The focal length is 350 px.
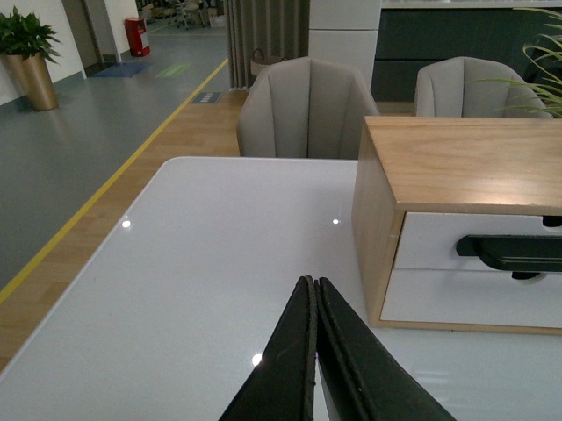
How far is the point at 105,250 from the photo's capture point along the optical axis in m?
0.635

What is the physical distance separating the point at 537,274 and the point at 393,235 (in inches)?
7.10

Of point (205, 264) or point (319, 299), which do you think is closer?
point (319, 299)

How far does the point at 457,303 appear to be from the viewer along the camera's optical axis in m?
0.438

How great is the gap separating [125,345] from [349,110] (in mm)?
884

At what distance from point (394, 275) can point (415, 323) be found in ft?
0.318

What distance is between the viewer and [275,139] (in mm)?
1119

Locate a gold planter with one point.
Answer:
(35, 79)

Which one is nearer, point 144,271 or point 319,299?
point 319,299

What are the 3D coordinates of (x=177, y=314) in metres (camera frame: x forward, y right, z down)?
(0.517, -0.152, 0.146)

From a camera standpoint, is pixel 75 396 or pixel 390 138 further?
pixel 390 138

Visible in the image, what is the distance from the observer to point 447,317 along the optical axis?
45.3cm

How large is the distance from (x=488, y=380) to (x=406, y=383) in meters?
0.458

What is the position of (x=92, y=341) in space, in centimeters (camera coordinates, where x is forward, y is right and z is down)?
(47.7, -25.8, 17.3)

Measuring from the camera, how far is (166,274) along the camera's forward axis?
58.5 centimetres

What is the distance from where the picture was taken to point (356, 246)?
618 millimetres

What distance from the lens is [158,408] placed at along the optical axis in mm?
403

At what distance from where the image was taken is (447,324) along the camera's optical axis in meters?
0.464
